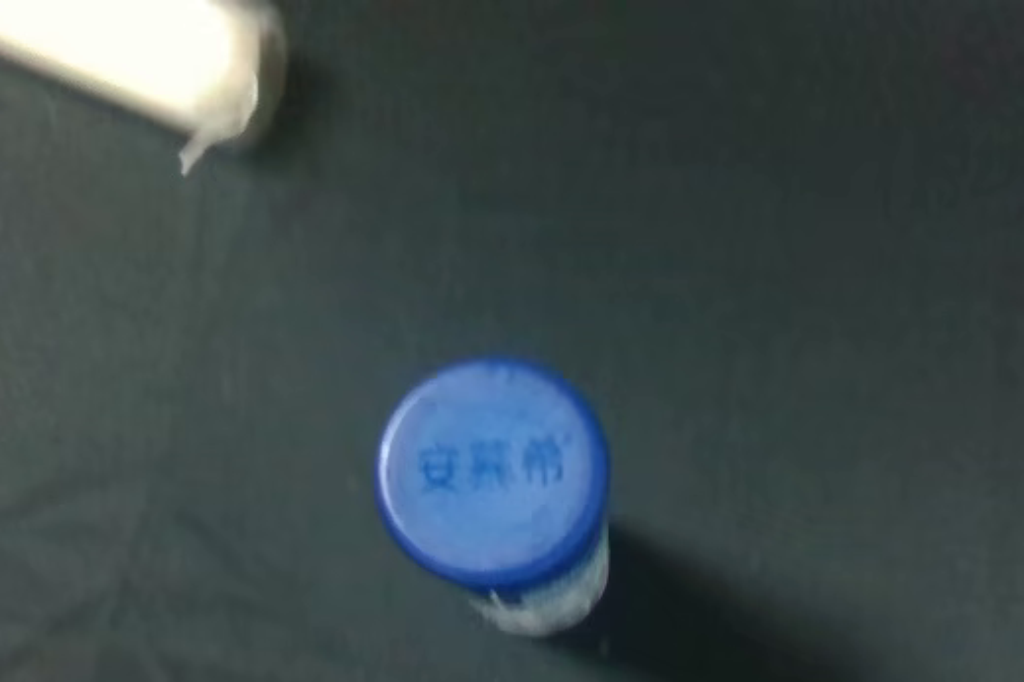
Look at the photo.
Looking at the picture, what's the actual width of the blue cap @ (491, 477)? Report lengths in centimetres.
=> 4.8 cm
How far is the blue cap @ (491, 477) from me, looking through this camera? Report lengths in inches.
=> 9.9 in
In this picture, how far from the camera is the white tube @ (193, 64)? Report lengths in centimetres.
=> 43.5 cm
